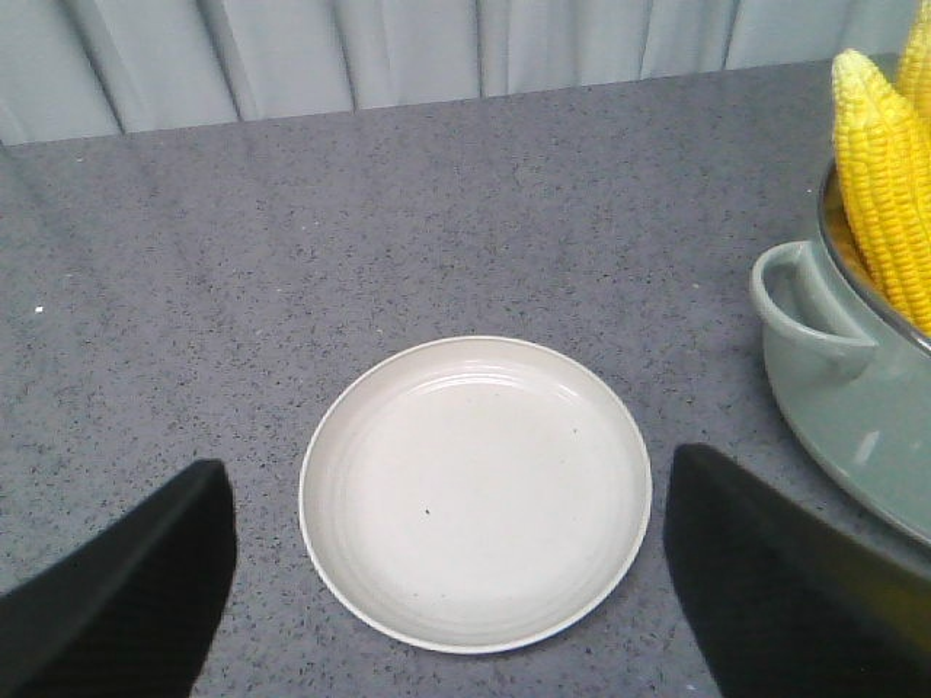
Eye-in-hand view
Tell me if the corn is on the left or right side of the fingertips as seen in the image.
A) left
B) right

B)

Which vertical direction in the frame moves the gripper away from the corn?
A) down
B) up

A)

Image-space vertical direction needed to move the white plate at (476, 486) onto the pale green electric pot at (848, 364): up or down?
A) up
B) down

A)

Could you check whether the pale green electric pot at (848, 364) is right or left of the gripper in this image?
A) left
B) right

B)

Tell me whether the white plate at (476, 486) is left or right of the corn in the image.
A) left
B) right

A)

